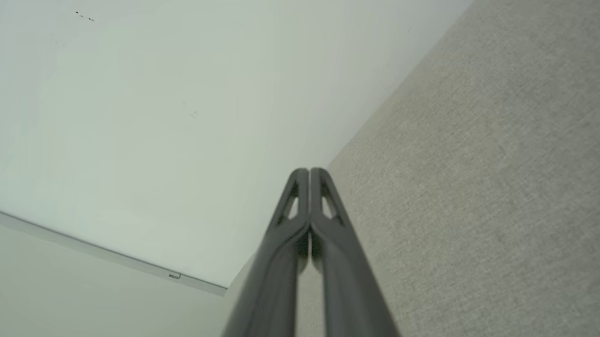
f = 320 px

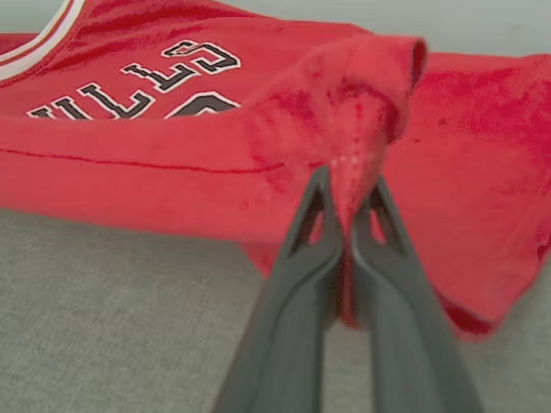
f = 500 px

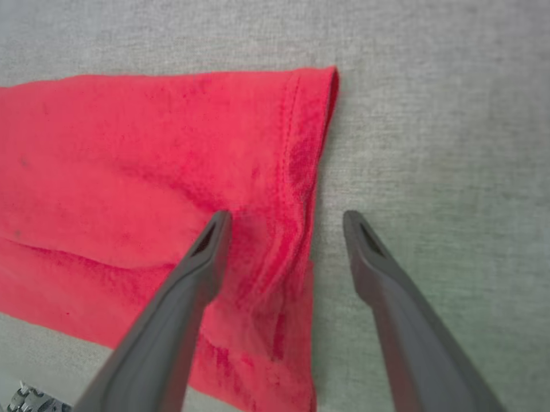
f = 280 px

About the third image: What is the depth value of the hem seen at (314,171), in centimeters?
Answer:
11.0cm.
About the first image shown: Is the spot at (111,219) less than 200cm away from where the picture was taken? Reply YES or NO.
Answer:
YES.
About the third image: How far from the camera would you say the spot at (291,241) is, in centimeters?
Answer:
11.2cm.
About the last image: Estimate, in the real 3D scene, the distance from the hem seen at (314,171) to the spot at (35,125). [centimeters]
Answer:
15.7cm.
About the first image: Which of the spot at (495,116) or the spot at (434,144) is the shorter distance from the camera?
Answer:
The spot at (495,116).
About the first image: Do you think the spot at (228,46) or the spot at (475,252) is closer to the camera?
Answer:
The spot at (475,252).
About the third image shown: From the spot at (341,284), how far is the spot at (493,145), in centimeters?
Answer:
7.6cm.
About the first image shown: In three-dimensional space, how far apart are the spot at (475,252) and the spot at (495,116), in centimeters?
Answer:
10.6cm.
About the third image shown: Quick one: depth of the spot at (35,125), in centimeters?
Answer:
15.3cm.
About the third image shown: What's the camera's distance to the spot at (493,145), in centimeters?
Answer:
9.5cm.
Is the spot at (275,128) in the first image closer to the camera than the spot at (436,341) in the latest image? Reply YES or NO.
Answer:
NO.
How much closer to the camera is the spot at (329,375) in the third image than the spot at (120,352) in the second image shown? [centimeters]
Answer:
10.7cm.
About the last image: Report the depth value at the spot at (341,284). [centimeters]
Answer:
11.2cm.
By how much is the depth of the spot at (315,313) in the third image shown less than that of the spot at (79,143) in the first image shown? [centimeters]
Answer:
67.0cm.
